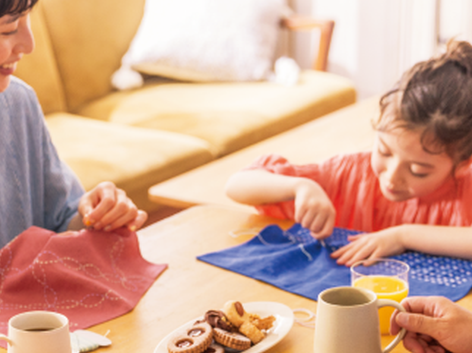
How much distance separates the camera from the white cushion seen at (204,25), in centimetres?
367.2

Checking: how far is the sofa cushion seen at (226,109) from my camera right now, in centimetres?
351.1

